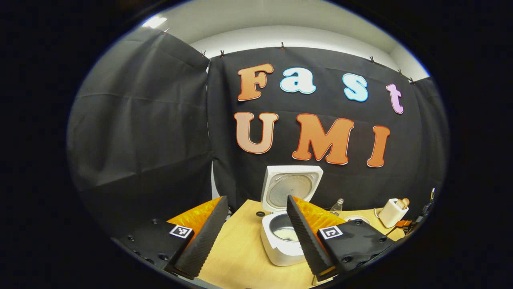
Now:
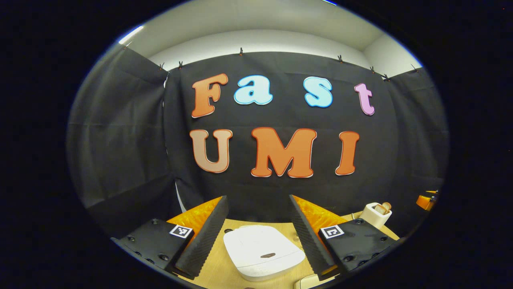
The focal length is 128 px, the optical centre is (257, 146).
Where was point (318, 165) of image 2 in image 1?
[353, 154]
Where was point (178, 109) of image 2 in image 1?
[223, 93]
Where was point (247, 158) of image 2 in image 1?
[290, 141]
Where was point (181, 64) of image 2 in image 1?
[222, 53]
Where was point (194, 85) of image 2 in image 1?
[239, 72]
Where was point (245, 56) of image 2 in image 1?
[287, 50]
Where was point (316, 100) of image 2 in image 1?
[354, 94]
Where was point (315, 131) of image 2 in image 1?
[353, 122]
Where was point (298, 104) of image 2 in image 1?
[338, 96]
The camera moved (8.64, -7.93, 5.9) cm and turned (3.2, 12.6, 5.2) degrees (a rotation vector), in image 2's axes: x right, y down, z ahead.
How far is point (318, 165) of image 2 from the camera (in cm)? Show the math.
Same point in image 1: (353, 154)
Lens distortion: too large to triangulate
Depth ≈ 67.5 cm
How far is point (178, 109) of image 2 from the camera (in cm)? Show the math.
Same point in image 1: (223, 93)
Lens distortion: too large to triangulate
Depth ≈ 82.4 cm
